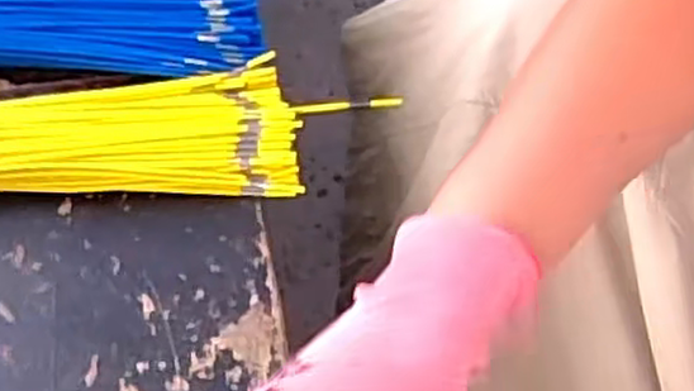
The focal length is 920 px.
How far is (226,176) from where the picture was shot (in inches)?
16.83

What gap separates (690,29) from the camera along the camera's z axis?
14.15 inches

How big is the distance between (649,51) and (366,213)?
276 millimetres

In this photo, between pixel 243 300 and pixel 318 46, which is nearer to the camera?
pixel 243 300

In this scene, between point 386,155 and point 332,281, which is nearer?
point 386,155

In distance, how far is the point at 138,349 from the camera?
0.384 metres

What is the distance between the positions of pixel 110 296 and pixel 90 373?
3.8cm

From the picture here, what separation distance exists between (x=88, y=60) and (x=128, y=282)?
5.24 inches

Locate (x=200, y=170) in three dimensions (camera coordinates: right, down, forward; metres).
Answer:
(-0.068, -0.012, 0.427)

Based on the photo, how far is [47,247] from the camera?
0.415 metres

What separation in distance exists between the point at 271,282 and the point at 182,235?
4.9cm

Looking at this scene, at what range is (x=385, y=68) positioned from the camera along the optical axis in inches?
24.46

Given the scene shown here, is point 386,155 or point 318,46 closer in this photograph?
point 386,155

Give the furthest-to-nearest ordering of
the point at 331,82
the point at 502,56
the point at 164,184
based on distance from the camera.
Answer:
the point at 331,82 > the point at 502,56 > the point at 164,184

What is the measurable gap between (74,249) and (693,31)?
27.5cm

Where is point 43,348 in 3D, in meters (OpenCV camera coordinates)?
(-0.129, 0.065, 0.385)

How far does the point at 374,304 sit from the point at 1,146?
0.224 m

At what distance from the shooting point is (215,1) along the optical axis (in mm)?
478

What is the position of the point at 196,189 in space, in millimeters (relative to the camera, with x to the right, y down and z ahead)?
(-70, -3, 429)

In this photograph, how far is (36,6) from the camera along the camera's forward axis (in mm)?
470

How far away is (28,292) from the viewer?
401mm

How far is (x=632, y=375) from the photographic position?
0.480m

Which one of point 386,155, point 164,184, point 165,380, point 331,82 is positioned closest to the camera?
point 165,380
